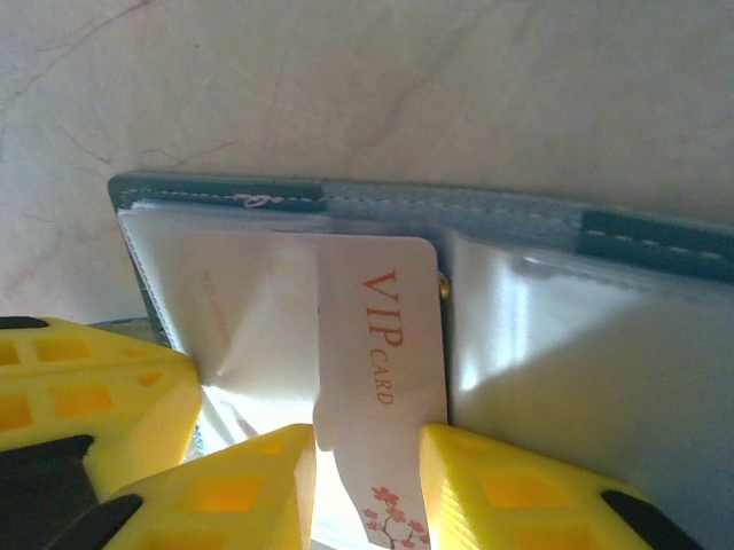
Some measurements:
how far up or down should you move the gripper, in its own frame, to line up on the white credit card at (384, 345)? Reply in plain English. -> Offset is 24 mm up.
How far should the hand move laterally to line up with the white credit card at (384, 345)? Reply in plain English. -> Maybe 3 mm right.
